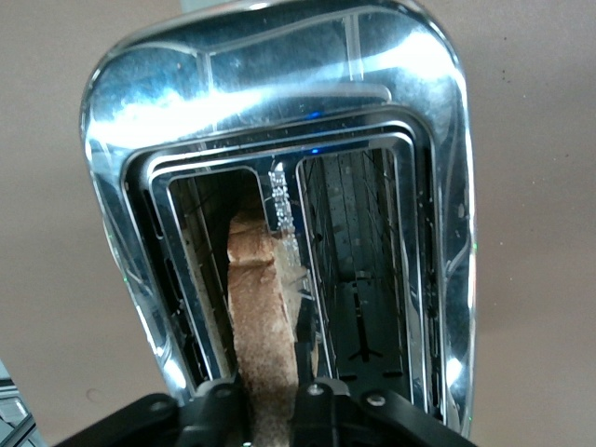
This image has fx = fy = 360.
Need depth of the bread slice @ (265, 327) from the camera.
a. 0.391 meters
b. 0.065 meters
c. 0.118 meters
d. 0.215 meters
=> c
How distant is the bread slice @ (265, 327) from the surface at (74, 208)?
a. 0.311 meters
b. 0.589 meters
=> a
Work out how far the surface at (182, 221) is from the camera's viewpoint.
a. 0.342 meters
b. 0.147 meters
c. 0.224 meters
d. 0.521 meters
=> b
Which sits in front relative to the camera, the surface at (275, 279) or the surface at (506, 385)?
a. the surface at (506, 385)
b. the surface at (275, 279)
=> b
